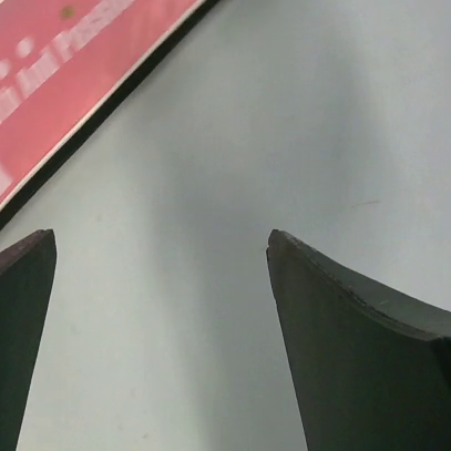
Q1. left shift needed to align gripper with the bag near 27,65?
A1. Yes

Q2. How far in the gripper's pointing direction does the bag near 27,65 lie beyond the fingertips (m)?
A2. About 0.188 m

